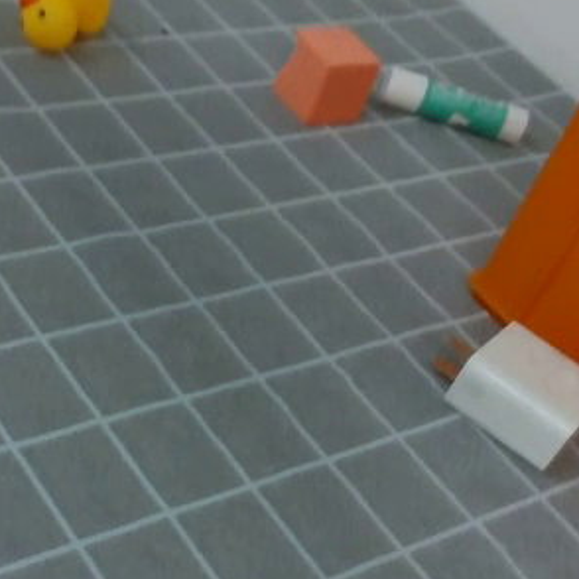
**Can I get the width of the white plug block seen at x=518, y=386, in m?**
0.052 metres

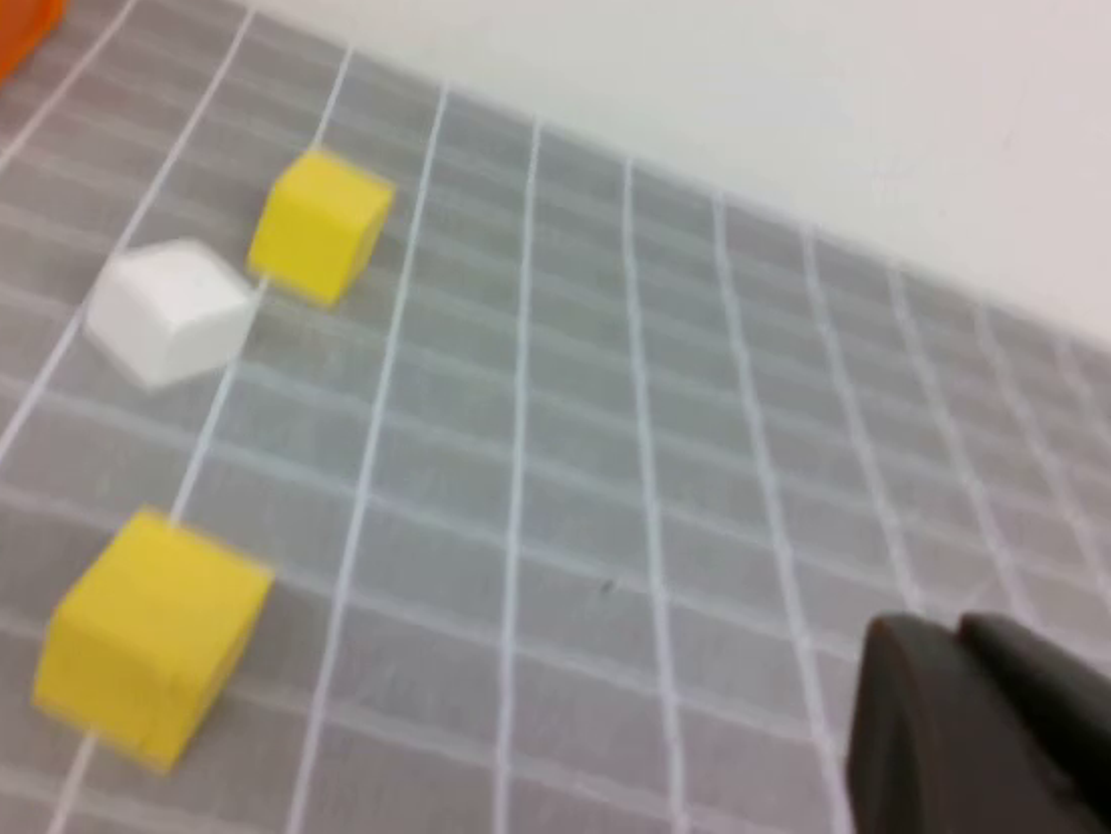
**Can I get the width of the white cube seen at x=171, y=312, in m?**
0.047 metres

